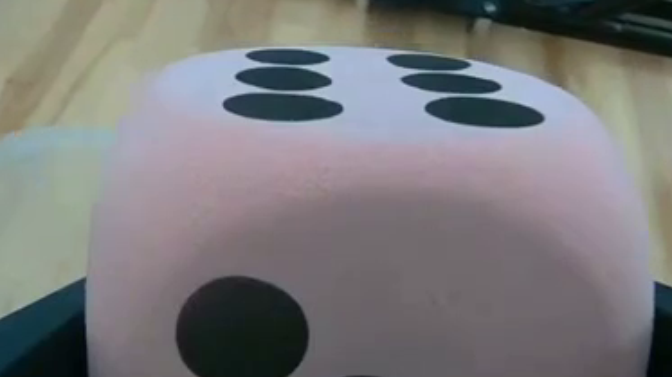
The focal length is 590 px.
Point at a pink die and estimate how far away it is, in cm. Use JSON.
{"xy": [372, 294], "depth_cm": 6.9}
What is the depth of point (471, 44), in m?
0.50
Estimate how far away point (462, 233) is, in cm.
6.8
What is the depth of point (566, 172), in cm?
7.3
